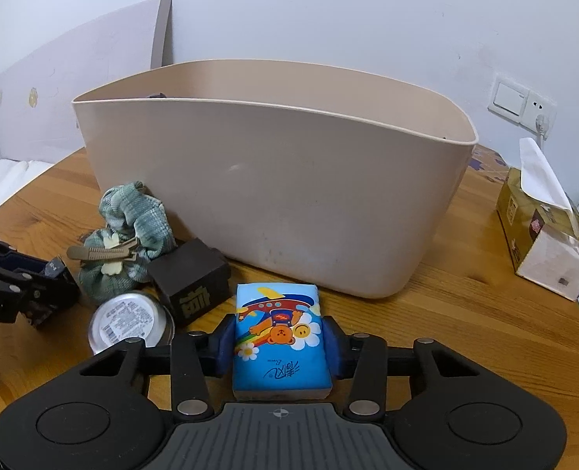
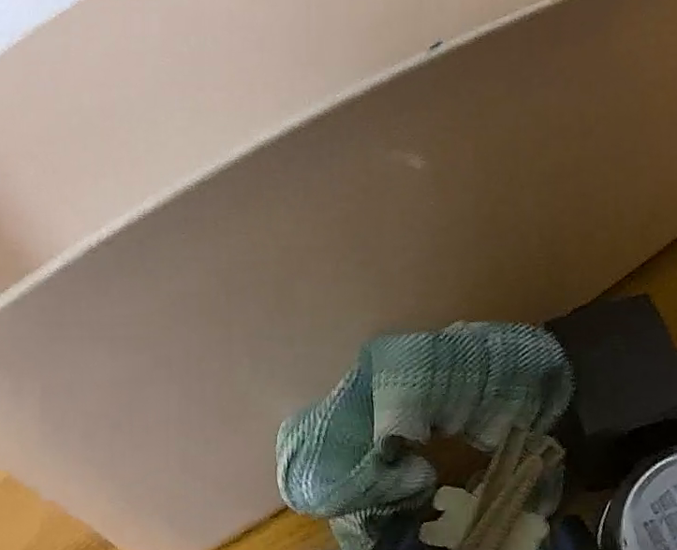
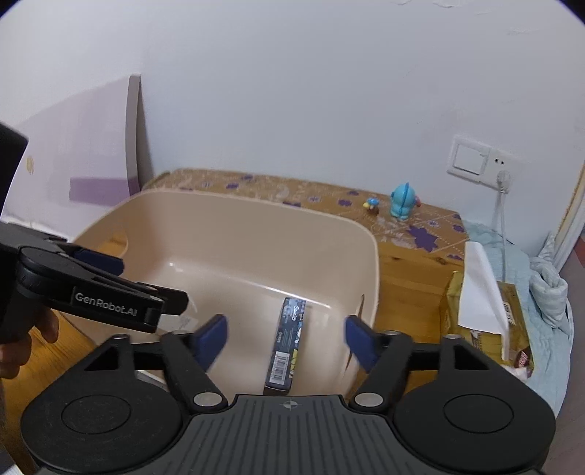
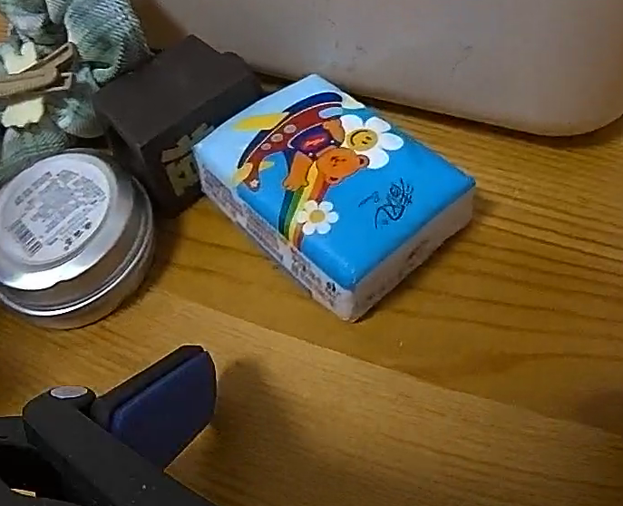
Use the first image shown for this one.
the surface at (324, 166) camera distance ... 0.125 m
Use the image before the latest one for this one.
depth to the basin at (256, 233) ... 0.310 m
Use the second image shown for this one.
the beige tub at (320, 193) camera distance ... 0.131 m
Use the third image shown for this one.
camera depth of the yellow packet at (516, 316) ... 0.224 m
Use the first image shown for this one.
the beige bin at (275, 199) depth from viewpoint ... 0.146 m
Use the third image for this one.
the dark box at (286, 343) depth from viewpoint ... 0.260 m
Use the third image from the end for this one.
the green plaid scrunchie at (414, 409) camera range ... 0.143 m
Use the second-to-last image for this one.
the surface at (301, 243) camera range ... 0.297 m
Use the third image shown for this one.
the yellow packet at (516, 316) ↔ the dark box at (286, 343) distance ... 0.260 m
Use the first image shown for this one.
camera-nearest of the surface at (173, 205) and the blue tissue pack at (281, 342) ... the blue tissue pack at (281, 342)
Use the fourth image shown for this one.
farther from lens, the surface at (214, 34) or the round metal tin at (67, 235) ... the surface at (214, 34)
